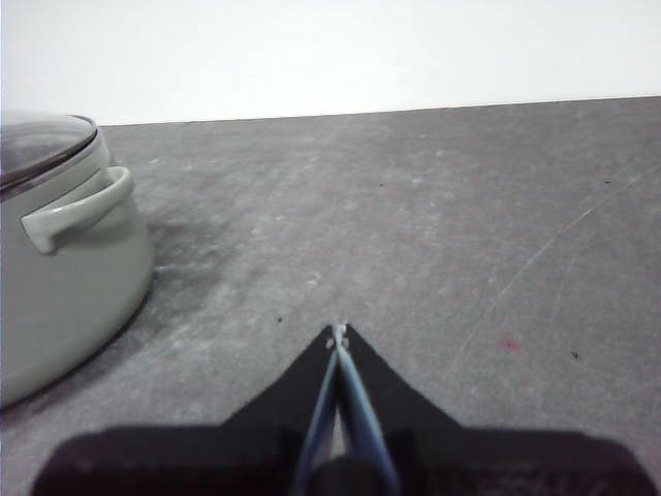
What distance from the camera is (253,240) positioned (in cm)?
45.3

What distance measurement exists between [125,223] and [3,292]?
93 millimetres

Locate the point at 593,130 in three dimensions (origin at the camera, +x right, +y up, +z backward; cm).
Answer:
(31.2, 14.2, -57.3)

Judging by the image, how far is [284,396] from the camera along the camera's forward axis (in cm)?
8.8

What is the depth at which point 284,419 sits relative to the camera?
8.1cm

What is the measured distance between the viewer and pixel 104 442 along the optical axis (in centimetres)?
5.5

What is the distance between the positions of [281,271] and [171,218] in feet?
0.624

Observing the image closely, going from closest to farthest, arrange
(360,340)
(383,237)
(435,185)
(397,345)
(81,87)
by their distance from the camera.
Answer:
(360,340) → (397,345) → (383,237) → (435,185) → (81,87)

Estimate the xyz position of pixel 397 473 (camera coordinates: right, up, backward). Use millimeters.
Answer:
(8, -33, -67)

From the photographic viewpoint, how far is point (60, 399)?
304 millimetres

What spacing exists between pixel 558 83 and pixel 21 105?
3.387 ft

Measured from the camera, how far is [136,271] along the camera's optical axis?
0.346 m

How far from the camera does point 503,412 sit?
25.2 centimetres

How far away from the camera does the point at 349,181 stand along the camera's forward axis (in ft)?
1.784

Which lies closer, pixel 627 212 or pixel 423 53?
pixel 627 212

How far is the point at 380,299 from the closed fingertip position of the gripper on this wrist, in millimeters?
218

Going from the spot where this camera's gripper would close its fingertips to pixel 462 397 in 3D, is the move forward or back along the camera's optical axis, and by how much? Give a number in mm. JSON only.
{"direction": "forward", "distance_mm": 131}

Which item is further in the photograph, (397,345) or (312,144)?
(312,144)

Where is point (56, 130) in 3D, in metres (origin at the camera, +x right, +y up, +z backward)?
(-0.231, 0.095, -0.383)

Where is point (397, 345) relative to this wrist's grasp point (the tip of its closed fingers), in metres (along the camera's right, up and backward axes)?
(0.038, -0.039, -0.171)

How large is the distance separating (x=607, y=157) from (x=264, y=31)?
551mm

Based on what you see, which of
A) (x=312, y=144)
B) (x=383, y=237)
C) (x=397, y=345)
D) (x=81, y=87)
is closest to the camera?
(x=397, y=345)

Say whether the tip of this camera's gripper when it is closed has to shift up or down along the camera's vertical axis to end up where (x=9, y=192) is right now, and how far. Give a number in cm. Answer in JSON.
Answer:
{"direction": "up", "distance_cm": 5.5}

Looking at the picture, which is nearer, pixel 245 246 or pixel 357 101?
pixel 245 246

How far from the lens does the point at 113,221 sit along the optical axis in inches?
12.49

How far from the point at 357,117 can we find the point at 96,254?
543mm

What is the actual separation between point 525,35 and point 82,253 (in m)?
0.644
